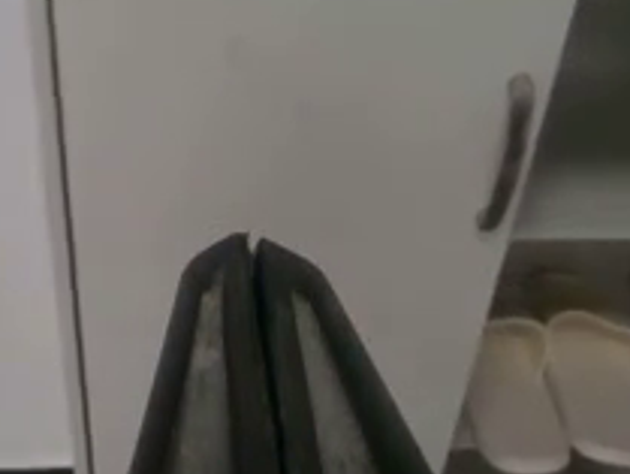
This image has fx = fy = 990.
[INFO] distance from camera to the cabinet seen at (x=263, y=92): 0.440 m
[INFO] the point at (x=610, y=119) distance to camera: 0.712 m
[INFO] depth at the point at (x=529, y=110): 0.465 m
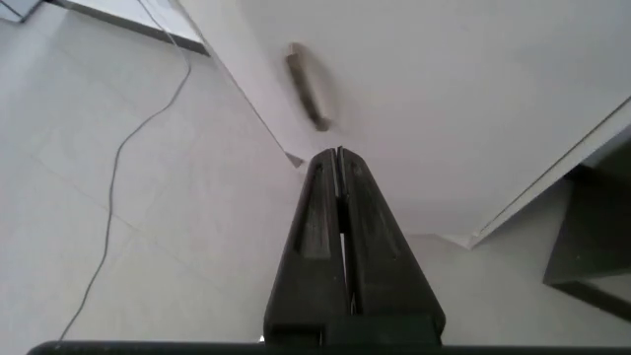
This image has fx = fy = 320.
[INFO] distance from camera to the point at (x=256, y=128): 1.038 m
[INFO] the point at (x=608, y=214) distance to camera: 0.594 m
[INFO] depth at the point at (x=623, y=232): 0.533 m
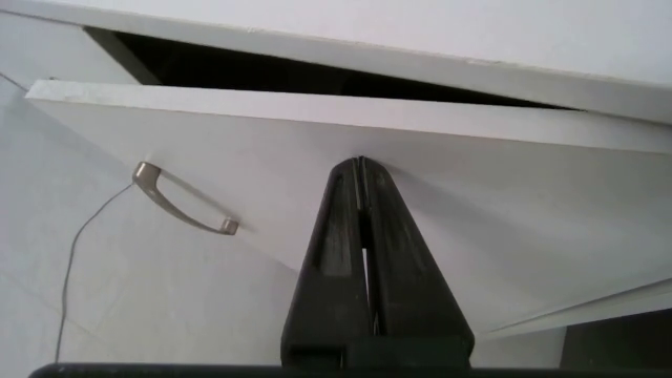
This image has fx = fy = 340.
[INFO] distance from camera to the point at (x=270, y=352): 0.776 m
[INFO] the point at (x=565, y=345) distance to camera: 0.715 m
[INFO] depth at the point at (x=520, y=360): 0.737 m
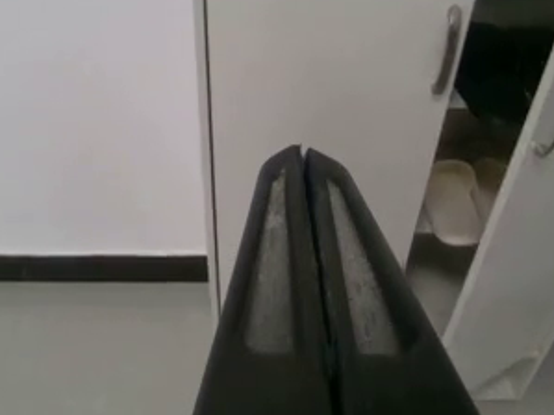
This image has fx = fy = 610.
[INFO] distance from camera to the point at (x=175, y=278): 1.092 m
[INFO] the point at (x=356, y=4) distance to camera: 0.491 m
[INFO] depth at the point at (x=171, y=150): 0.904 m
